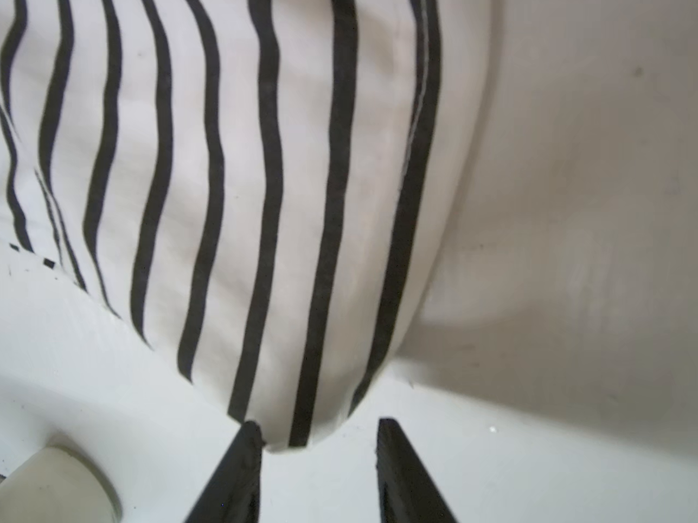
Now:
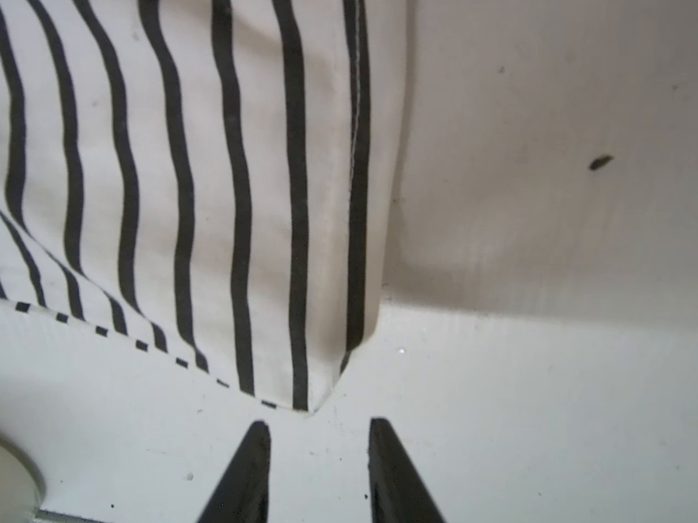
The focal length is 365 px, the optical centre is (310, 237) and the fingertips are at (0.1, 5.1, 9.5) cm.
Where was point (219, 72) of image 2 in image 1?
[256, 30]
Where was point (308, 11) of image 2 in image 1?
out of view
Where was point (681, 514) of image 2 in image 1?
out of view
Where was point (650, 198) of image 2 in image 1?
out of view
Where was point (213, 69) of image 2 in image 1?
[249, 26]
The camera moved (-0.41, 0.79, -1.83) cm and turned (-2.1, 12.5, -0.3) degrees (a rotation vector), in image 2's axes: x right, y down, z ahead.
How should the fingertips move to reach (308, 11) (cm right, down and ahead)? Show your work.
In image 1: out of view, so can't triangulate
Depth by eye ≈ 9.6 cm
Right of the camera ≈ -0.1 cm
Down from the camera ≈ -5.5 cm
Offset = (right, down, depth) − fingertips = (-0.1, -5.5, 9.6) − (0.1, 5.1, 9.5) = (-0.2, -10.6, 0.1) cm
Is that point where the fingertips would close? no
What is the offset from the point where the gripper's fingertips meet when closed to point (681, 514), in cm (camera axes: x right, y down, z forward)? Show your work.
In image 1: out of view, so can't triangulate
Depth by eye ≈ 14.3 cm
Right of the camera ≈ 14.5 cm
Down from the camera ≈ 10.2 cm
Offset = (right, down, depth) − fingertips = (14.5, 10.2, 14.3) − (0.1, 5.1, 9.5) = (14.4, 5.1, 4.8) cm
Is that point where the fingertips would close? no
